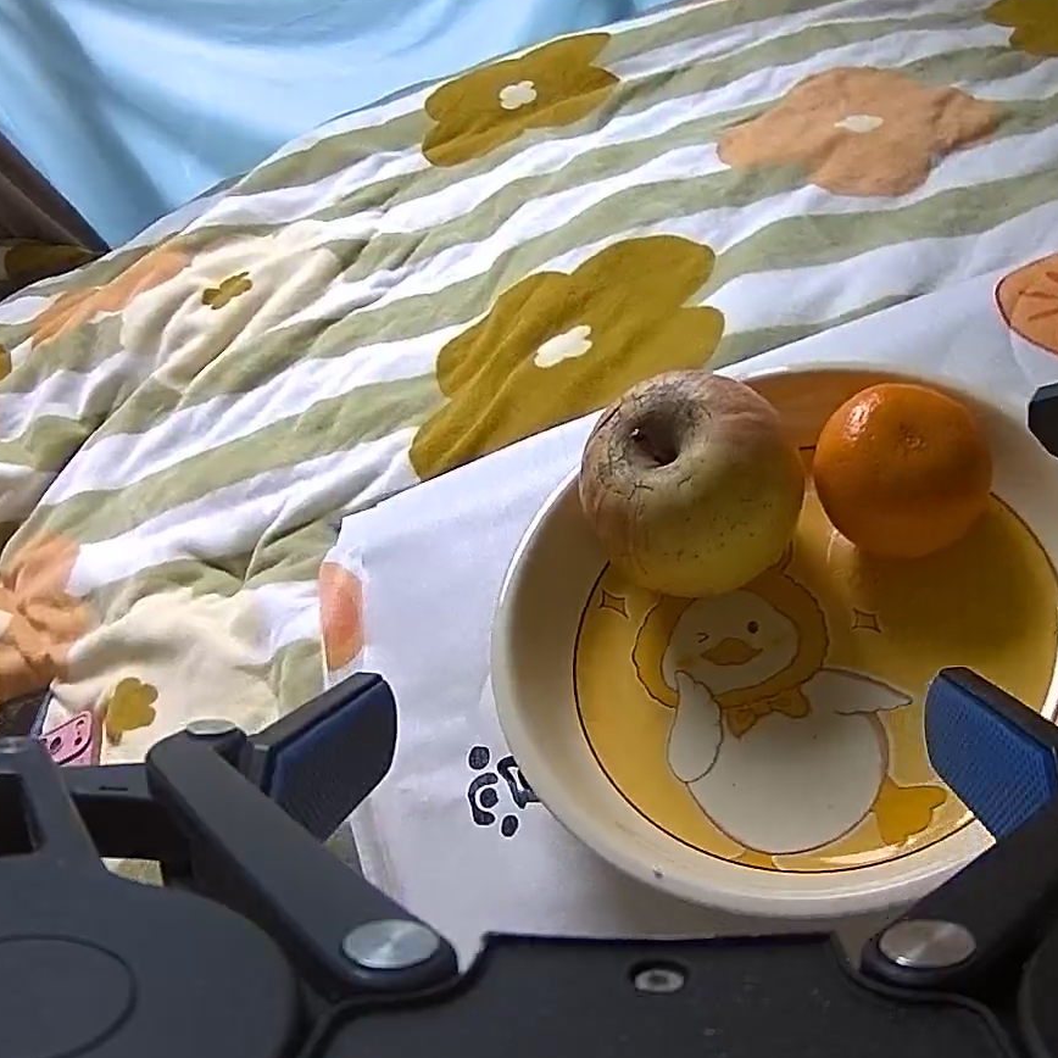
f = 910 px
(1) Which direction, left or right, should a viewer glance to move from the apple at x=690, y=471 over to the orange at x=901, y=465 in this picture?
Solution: right
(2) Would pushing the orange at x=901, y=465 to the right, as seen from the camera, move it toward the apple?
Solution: no
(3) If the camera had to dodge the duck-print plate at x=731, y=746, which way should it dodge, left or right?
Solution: left
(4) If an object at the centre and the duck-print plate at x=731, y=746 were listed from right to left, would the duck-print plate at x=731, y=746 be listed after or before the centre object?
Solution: before
